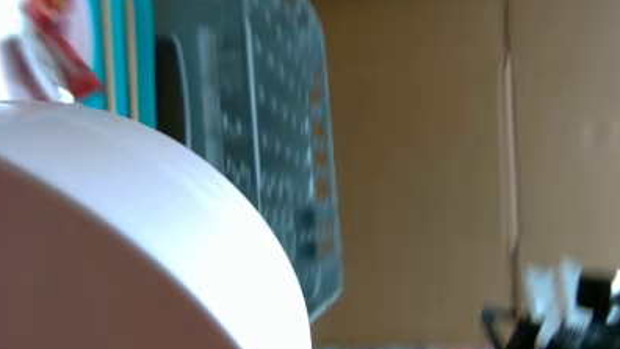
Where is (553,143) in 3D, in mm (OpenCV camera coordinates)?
(497, -63, 1043)

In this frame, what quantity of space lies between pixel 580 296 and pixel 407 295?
599 mm

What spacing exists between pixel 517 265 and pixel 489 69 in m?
0.407

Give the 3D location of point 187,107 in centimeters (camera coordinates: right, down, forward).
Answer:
(-11.7, -6.3, 49.2)

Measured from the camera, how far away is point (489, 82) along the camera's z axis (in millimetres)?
1063

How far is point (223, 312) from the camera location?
0.062m

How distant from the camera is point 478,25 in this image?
1073mm

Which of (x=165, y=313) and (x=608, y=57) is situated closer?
(x=165, y=313)

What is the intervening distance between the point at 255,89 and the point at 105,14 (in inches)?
6.14

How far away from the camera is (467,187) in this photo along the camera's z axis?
1056mm

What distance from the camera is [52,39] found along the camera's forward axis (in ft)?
1.029

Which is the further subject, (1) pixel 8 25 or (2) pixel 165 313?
(1) pixel 8 25

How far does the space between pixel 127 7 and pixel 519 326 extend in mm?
470

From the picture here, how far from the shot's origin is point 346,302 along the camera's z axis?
108.8 centimetres

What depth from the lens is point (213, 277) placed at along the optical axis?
65mm

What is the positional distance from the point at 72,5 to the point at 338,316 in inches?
34.72

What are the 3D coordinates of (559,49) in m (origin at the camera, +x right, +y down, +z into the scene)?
(0.506, -0.252, 1.050)

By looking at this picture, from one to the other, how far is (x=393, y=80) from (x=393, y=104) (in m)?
0.050

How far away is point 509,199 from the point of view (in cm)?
104.0

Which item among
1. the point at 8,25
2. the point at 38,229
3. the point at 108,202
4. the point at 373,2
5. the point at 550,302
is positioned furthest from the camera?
the point at 373,2

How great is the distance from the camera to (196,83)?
0.494 m

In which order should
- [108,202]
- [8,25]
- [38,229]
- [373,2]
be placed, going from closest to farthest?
[108,202]
[38,229]
[8,25]
[373,2]

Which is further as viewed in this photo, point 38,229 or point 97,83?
point 97,83
